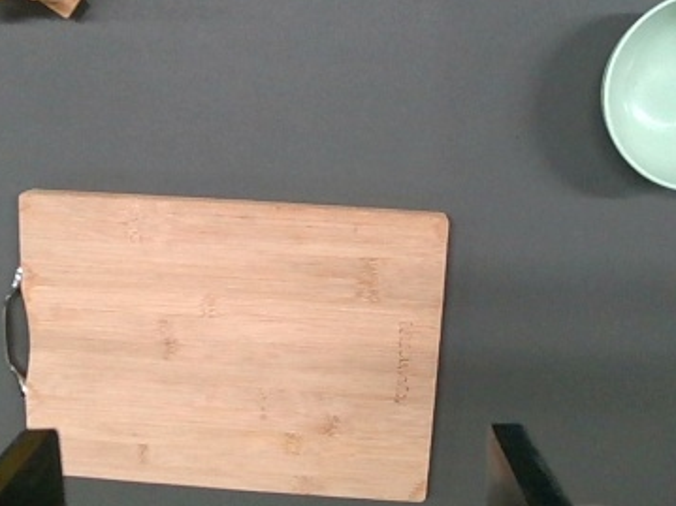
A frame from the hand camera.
From the viewpoint of this photo, the cutting board at x=225, y=345 is 57.6 cm away.
The true width of the cutting board at x=225, y=345 is 32.5 cm.
